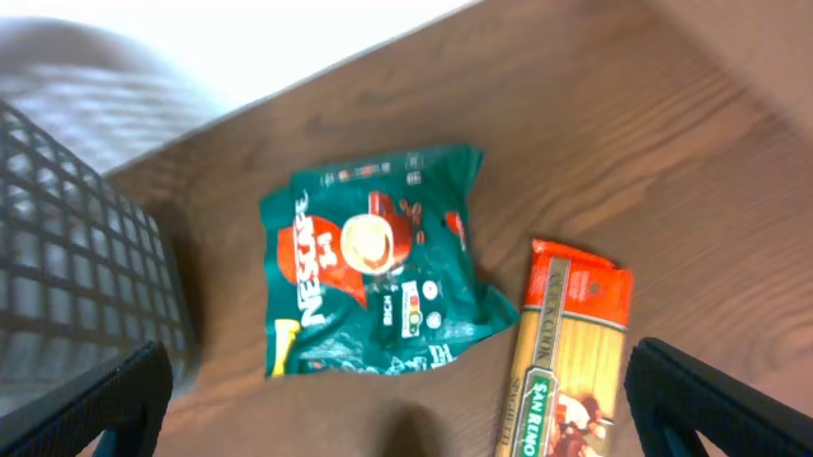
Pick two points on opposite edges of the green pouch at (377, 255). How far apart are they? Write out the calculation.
True size ≈ 19.8 cm
Edges: (363, 161), (396, 373)
Size in pixels = √((396 - 363)² + (373 - 161)²) = 215 px
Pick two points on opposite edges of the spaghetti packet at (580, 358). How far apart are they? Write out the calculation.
True size ≈ 8.7 cm
Edges: (516, 347), (620, 366)
Size in pixels = √((620 - 516)² + (366 - 347)²) = 106 px
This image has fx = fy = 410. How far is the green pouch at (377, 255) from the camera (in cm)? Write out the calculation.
Distance = focal length · true size / size in pixels = 410 · 19.8 / 215 = 37.8 cm
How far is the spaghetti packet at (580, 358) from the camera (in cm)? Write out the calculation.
Distance = focal length · true size / size in pixels = 410 · 8.7 / 106 = 33.7 cm
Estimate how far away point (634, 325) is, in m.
0.379
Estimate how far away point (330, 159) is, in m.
0.502
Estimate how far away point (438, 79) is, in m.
0.524
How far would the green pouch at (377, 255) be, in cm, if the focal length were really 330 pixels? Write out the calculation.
Distance = focal length · true size / size in pixels = 330 · 19.8 / 215 = 30.4 cm
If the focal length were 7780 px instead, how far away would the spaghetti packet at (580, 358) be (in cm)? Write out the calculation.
Distance = focal length · true size / size in pixels = 7780 · 8.7 / 106 = 638.5 cm
